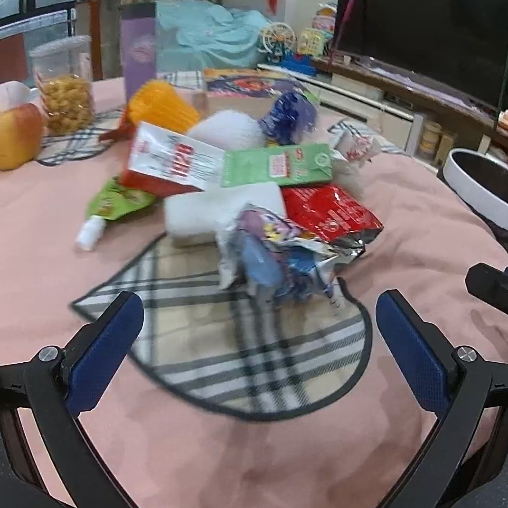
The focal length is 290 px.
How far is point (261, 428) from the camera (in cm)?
11.4
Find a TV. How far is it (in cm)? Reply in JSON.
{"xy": [437, 35], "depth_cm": 104.9}
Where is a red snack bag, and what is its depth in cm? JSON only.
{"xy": [327, 211], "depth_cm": 19.6}
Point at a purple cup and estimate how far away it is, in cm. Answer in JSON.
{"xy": [138, 41], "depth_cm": 39.5}
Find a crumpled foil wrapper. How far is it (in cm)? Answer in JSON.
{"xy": [280, 259], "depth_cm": 15.5}
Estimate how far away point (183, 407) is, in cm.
12.0
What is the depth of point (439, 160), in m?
1.251
